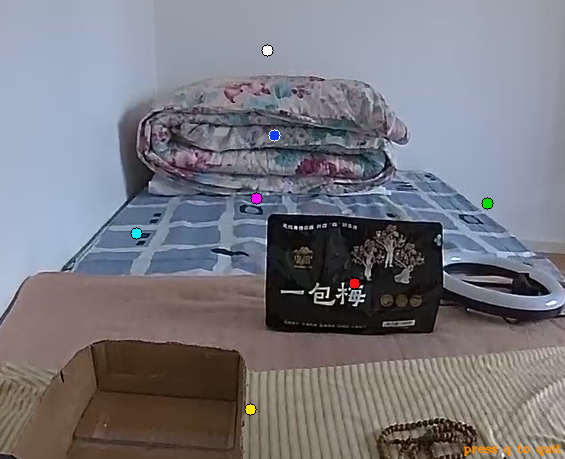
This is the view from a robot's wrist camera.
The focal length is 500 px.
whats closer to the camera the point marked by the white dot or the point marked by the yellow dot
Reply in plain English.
The point marked by the yellow dot is nearer.

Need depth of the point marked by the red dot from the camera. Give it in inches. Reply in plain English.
The depth is 25.1 in.

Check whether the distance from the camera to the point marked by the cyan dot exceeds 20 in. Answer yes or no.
yes

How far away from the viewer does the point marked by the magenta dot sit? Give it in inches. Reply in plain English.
53.2 in or so.

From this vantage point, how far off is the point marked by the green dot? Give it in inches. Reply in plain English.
Around 76.2 in.

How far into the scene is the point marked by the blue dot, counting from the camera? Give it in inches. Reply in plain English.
Its depth is about 53.4 in.

